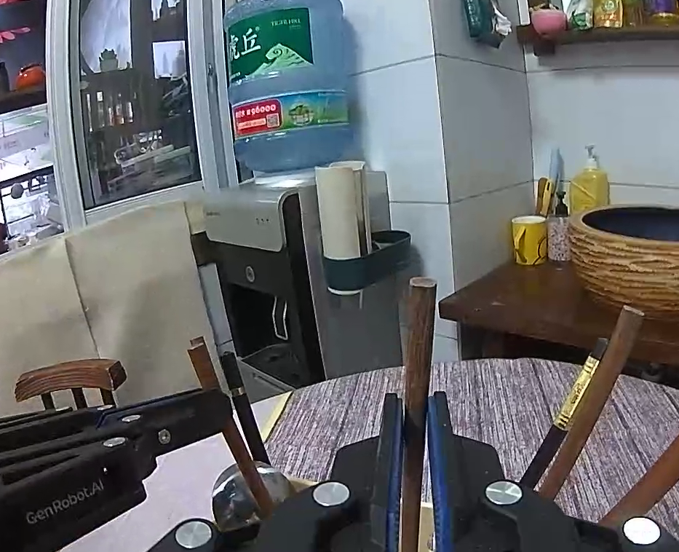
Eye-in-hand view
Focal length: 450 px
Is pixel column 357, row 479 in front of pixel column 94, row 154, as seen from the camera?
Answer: yes
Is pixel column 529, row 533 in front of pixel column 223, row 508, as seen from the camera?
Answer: yes
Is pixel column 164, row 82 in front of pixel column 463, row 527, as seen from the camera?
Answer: no
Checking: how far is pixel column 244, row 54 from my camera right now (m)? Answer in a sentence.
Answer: That's 0.800 m.
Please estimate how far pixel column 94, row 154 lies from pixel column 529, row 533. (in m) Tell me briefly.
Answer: About 1.079 m apart.
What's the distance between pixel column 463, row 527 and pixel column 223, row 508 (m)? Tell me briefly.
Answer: Approximately 0.177 m.
